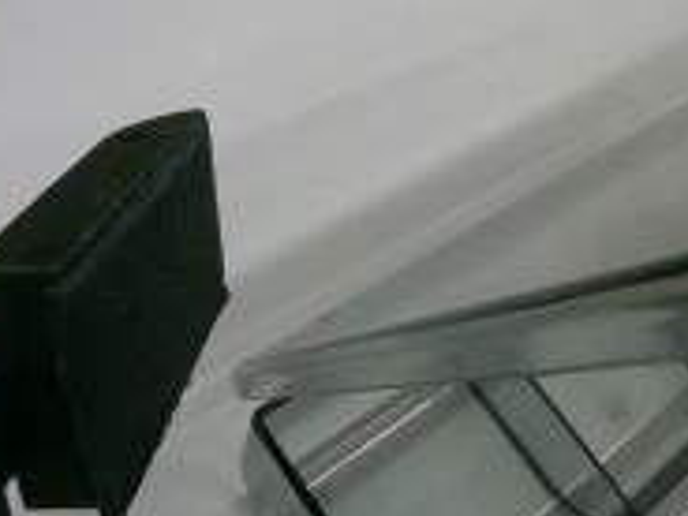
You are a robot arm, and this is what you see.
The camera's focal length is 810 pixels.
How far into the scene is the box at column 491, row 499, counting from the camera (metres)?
0.196 m
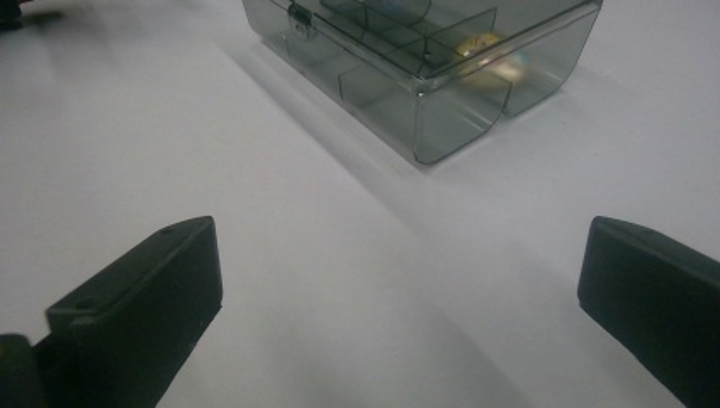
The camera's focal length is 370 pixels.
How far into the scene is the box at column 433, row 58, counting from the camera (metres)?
0.217 m
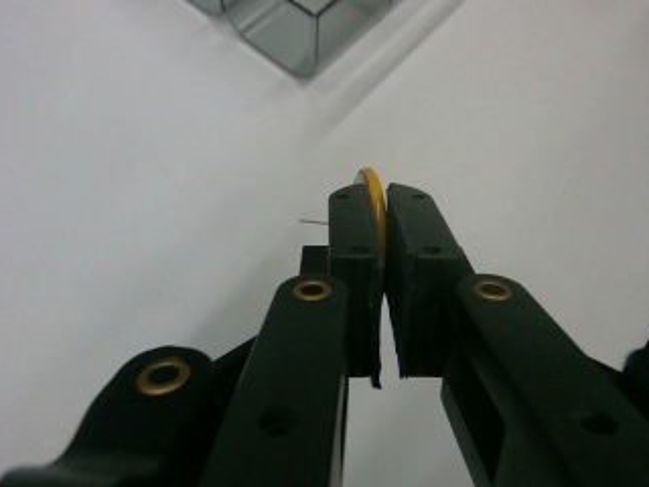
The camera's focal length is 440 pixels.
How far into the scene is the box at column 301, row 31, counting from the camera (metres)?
0.193 m
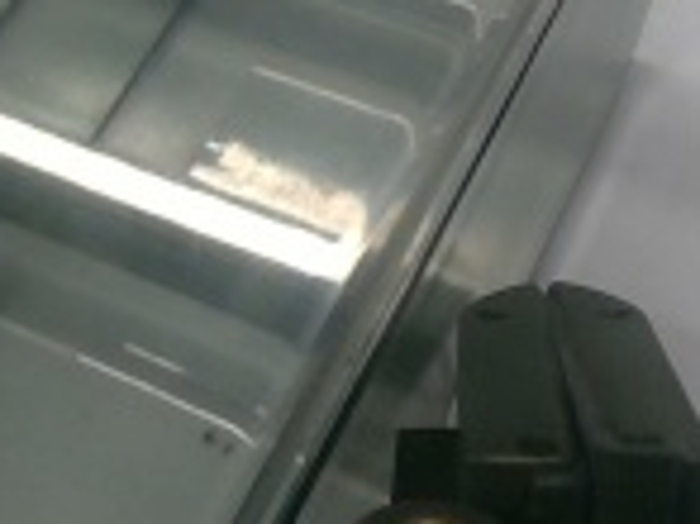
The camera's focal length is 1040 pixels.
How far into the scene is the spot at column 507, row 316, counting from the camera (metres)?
0.094 m
